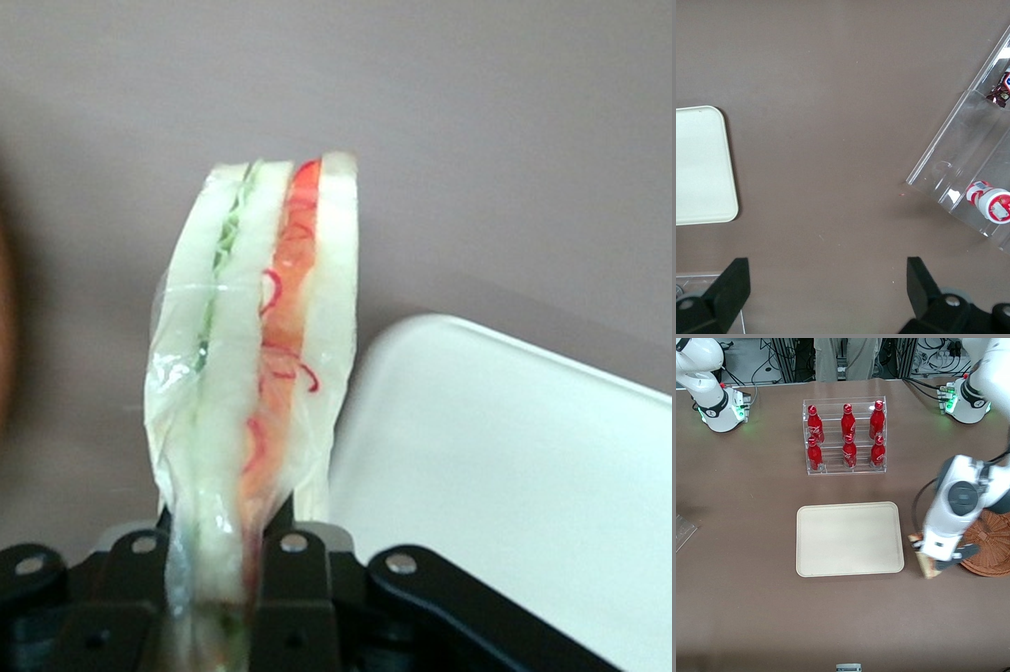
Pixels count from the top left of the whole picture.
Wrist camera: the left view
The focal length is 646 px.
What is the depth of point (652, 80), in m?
0.29
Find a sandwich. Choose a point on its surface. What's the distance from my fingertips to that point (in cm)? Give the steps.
Where the fingertips would meet: at (238, 494), depth ≈ 16.3 cm
Sandwich: at (254, 363), depth ≈ 13.8 cm
Forward = object depth − fingertip depth = 13.8 − 16.3 = -2.5 cm
Right of the fingertips ≈ 0.5 cm
Down from the fingertips ≈ -3.6 cm
Distance = √(forward² + right² + down²) = √((-2.5)² + 0.5² + (-3.6)²) = 4.4 cm
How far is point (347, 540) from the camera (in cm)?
12.5
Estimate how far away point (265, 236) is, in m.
0.16
